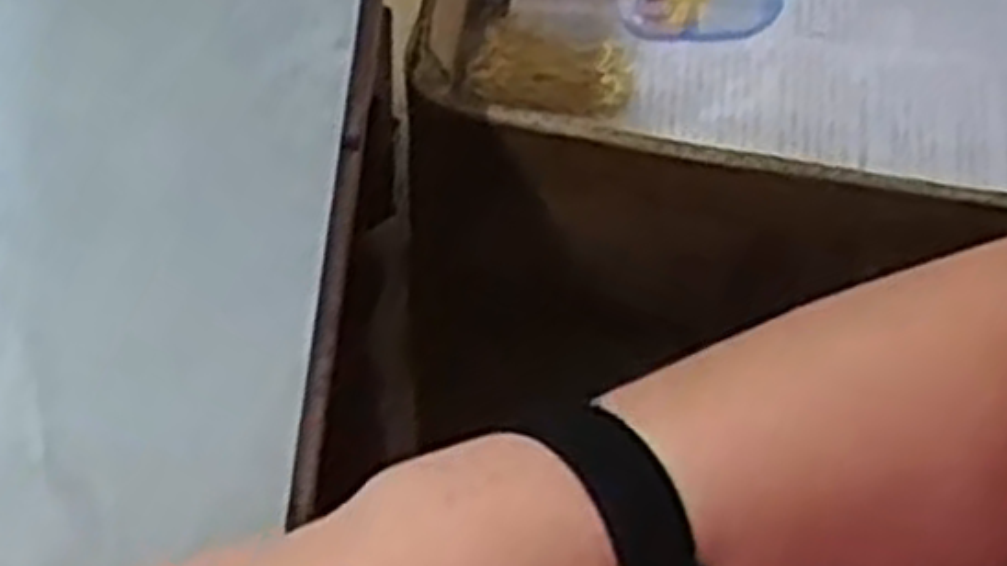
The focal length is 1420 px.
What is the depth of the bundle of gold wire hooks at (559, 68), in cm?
66.4
